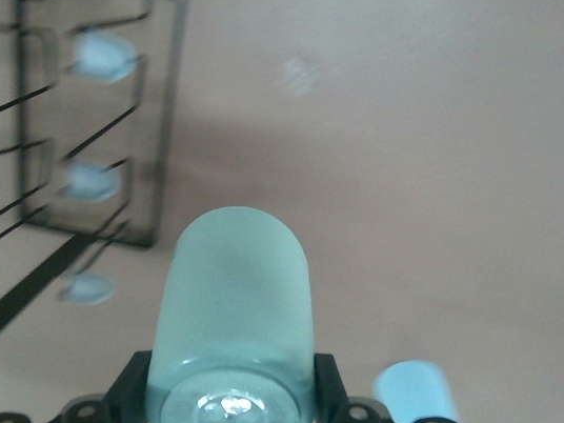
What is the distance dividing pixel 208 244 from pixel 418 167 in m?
0.27

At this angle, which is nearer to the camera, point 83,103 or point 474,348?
point 83,103

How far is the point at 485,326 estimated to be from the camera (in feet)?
1.44

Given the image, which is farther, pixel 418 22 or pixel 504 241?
pixel 504 241

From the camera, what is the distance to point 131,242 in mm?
397

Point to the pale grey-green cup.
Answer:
(233, 334)

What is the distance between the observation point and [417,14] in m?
0.33

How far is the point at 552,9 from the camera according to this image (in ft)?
1.10

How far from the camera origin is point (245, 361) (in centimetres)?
11.7

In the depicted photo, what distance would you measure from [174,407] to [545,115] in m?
0.38

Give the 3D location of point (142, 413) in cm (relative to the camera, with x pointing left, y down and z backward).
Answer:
(4.7, 6.8, -13.3)

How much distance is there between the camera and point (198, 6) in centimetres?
32.8

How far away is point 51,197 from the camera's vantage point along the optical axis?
0.38 m

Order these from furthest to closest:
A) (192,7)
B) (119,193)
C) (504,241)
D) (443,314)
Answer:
(443,314) > (504,241) > (119,193) > (192,7)

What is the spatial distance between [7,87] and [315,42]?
0.876 feet

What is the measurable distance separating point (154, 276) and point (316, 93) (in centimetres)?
23.9

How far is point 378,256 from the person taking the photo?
0.41 meters

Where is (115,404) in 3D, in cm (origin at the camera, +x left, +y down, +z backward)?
(4.9, 5.7, -11.5)
